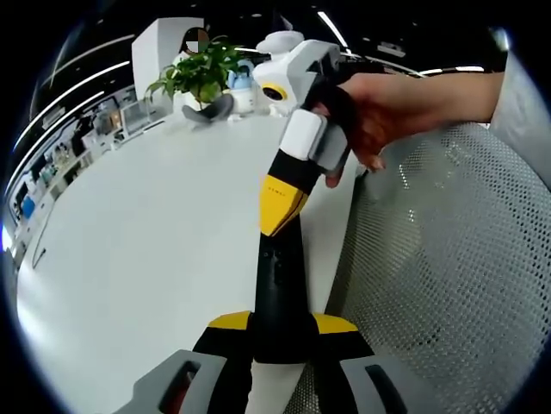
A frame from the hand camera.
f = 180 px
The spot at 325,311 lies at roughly 5.2 in from the camera.
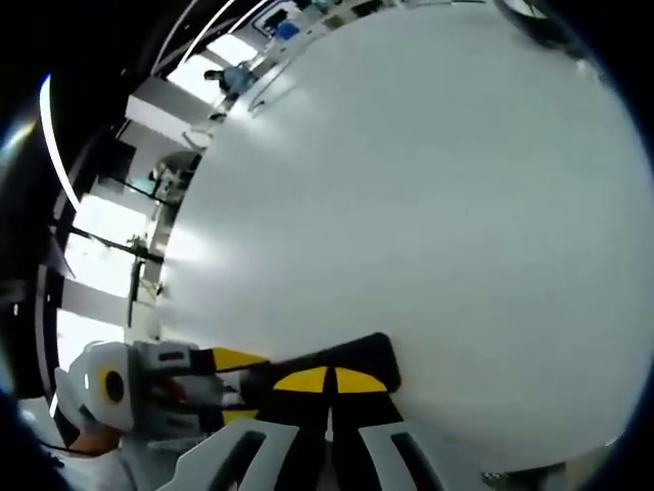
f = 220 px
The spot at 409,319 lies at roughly 4.6 in from the camera.
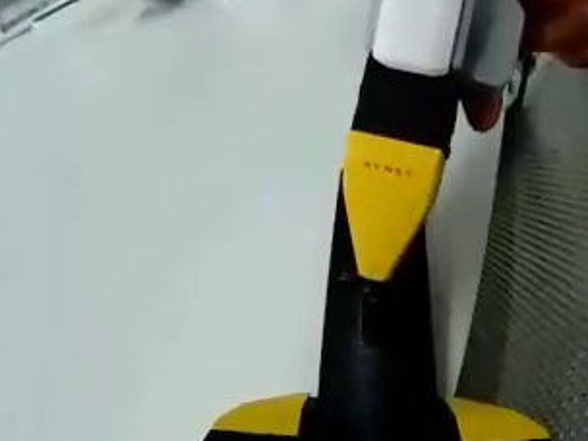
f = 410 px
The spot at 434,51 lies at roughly 3.7 in from the camera.
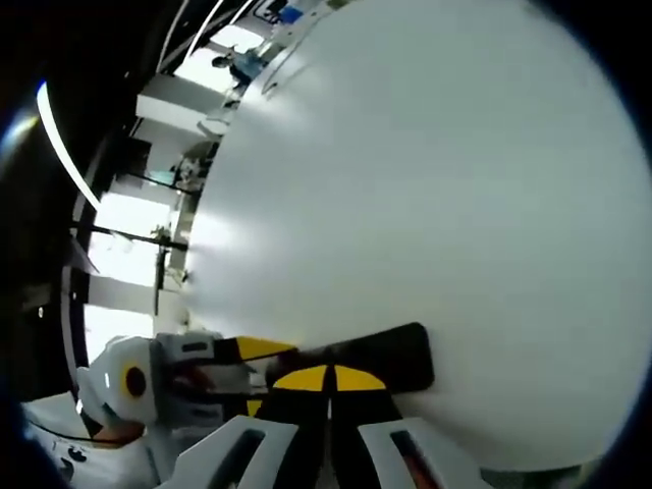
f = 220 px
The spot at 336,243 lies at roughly 6.5 in from the camera.
